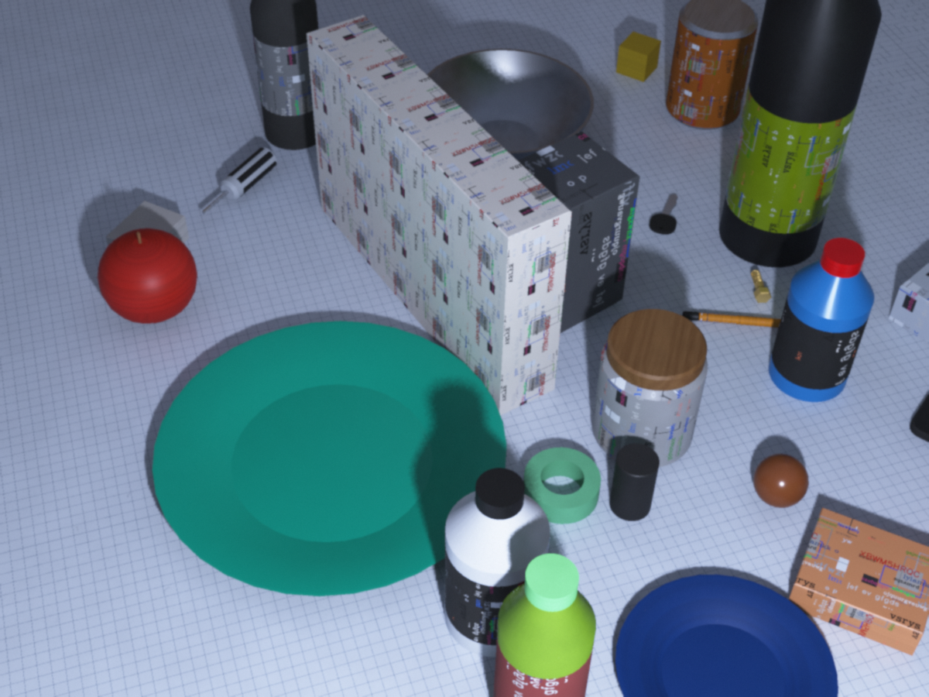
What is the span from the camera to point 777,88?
100.9 centimetres

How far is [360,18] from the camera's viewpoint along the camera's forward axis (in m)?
1.06

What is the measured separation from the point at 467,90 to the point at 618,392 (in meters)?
0.46

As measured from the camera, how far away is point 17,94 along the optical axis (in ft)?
4.24

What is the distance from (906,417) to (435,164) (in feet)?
1.38

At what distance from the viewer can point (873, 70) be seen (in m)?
1.34

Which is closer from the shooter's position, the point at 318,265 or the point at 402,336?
the point at 402,336

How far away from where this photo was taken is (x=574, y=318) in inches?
42.12

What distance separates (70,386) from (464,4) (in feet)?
2.13

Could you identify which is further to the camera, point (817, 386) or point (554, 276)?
point (817, 386)

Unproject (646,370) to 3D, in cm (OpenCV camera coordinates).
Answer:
(12.8, 1.5, 90.3)

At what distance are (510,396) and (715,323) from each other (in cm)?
20.3

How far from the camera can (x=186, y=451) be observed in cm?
96.1

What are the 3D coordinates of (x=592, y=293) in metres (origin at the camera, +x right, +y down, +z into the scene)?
(0.106, -0.046, 1.063)

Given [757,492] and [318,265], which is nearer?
[757,492]

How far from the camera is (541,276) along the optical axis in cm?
92.2

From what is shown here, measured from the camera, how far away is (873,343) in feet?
3.50
